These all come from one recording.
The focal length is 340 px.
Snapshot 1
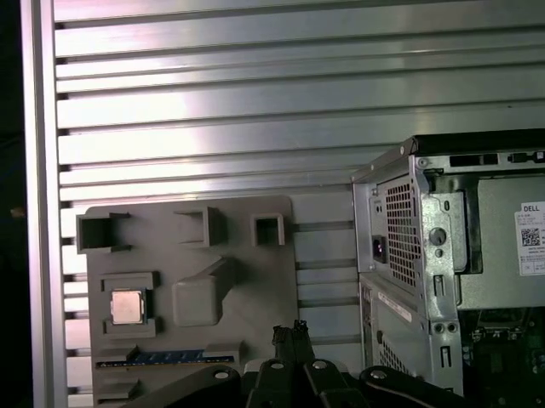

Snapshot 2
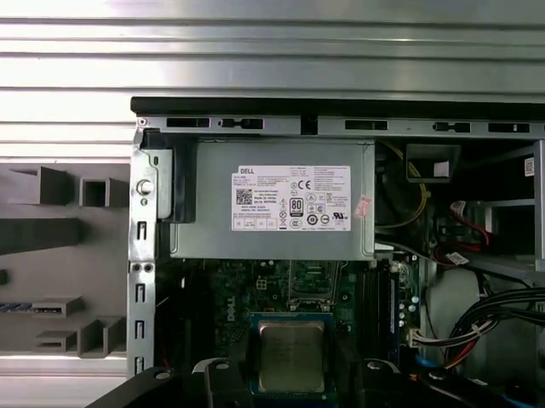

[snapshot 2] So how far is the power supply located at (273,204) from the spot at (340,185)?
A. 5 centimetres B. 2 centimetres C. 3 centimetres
A
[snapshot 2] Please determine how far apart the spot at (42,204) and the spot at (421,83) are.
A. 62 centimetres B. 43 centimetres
B
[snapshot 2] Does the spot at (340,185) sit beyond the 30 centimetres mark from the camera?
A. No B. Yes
A
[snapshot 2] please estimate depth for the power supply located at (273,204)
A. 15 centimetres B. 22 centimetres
B
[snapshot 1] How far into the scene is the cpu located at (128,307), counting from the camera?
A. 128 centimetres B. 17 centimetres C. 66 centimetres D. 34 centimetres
D
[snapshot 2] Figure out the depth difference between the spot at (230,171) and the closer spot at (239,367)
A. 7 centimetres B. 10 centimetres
B
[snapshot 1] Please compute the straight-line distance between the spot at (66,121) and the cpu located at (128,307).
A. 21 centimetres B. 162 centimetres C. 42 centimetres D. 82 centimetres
A
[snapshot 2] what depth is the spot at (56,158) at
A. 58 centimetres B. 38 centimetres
B
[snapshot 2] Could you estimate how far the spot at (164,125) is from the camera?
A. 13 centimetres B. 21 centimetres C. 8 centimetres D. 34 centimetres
B
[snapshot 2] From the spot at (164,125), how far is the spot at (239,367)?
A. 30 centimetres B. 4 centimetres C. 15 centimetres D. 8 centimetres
C
